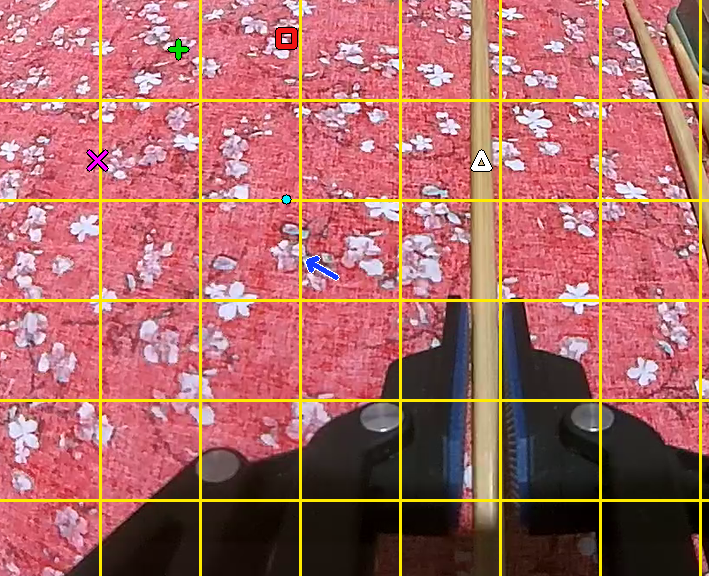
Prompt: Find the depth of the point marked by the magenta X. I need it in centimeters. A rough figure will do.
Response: 16 cm

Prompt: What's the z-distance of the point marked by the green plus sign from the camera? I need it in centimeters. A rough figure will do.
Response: 19 cm

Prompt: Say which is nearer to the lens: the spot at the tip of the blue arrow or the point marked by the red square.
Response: The spot at the tip of the blue arrow

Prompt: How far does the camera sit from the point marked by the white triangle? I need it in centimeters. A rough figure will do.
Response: 15 cm

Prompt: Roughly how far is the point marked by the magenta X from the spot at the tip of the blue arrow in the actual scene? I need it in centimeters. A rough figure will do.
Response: 9 cm

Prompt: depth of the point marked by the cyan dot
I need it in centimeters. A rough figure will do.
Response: 15 cm

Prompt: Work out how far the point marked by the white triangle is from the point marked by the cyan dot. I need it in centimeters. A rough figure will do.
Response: 6 cm

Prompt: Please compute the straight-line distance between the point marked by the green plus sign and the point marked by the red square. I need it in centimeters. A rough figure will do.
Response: 5 cm

